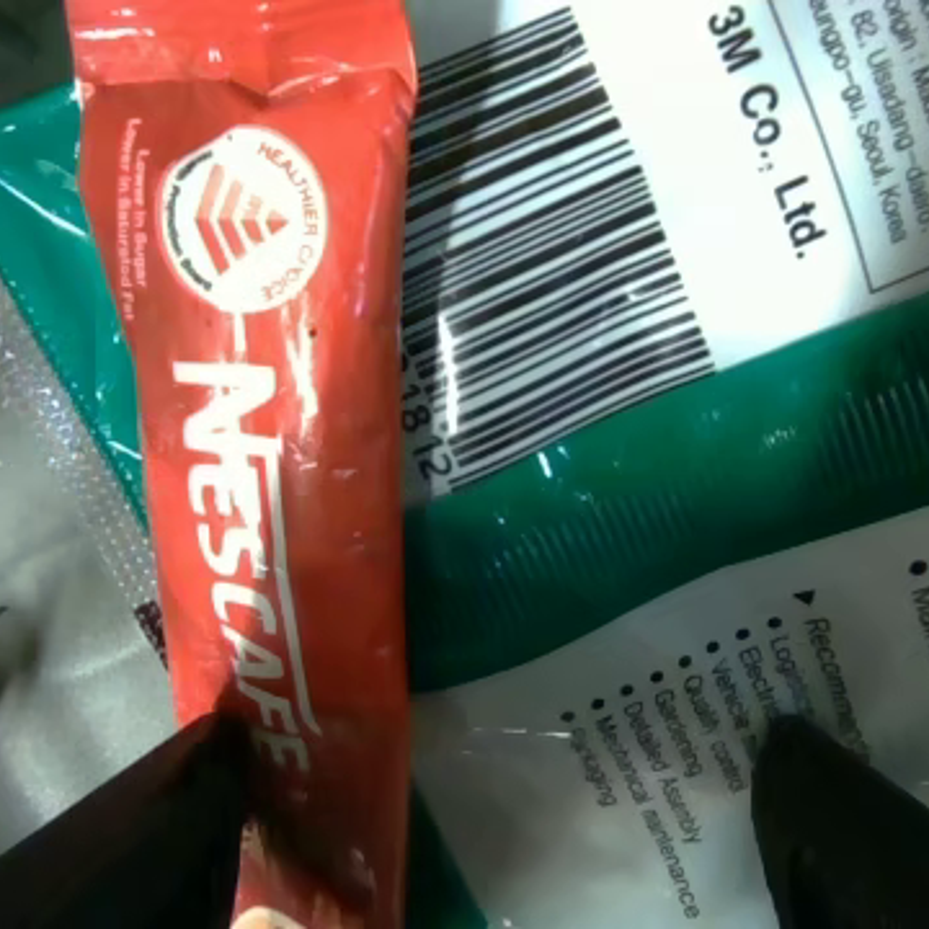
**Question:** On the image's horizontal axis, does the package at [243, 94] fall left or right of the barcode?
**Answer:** Left

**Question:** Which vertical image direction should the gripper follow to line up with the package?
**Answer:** Up

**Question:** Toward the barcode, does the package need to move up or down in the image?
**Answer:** Down

